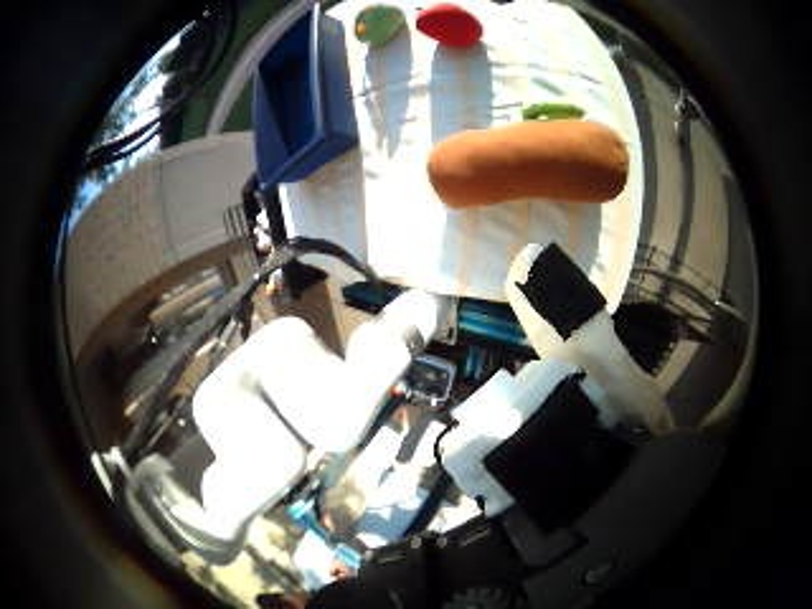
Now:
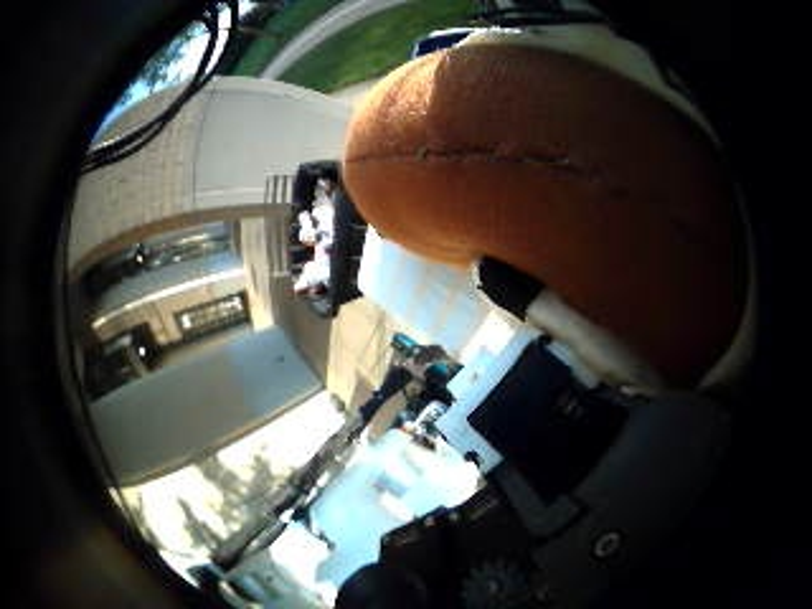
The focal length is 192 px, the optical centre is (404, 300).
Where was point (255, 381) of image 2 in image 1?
hidden
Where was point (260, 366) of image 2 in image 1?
hidden
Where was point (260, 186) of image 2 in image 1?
[225, 226]
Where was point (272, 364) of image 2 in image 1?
hidden
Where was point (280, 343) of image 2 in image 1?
hidden
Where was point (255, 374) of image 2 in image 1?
hidden
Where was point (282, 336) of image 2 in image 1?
hidden
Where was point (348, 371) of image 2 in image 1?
hidden
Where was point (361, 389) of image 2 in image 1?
hidden
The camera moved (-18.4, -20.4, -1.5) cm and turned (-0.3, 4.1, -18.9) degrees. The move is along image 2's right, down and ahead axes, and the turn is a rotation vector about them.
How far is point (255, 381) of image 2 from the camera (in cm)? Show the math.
Same point in image 1: hidden, so can't triangulate
Depth by eye: about 256.0 cm
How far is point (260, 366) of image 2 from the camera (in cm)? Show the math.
Same point in image 1: hidden, so can't triangulate
Depth by eye: about 282.4 cm
